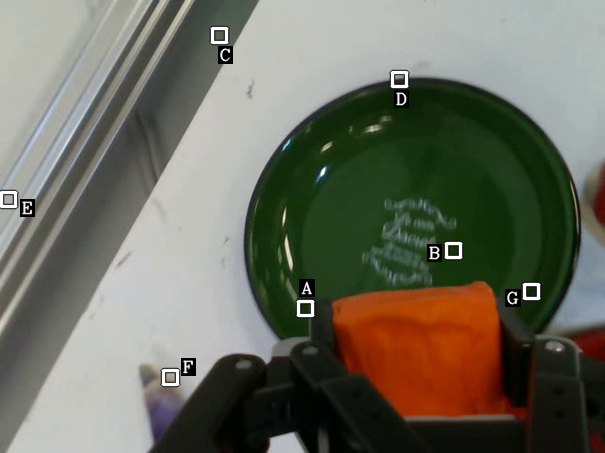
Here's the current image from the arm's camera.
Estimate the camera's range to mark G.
364 mm

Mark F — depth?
453 mm

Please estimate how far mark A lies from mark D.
181 mm

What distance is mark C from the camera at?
683 mm

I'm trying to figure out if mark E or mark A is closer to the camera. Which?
mark A

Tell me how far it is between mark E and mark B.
437 mm

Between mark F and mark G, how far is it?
275 mm

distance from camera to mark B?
398 mm

